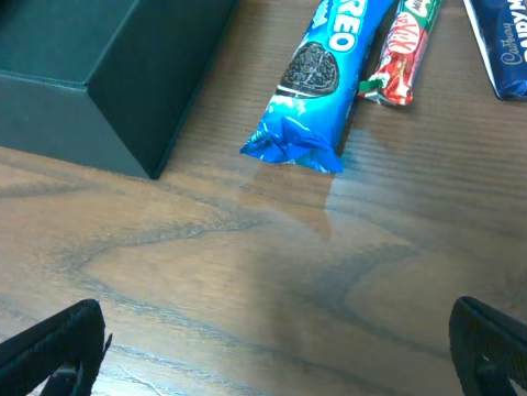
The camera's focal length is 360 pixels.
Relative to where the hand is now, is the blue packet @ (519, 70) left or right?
It's right for the blue packet @ (519, 70).

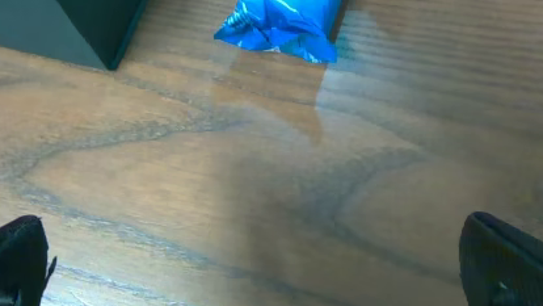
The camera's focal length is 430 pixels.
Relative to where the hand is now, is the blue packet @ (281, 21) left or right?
It's right for the blue packet @ (281, 21).

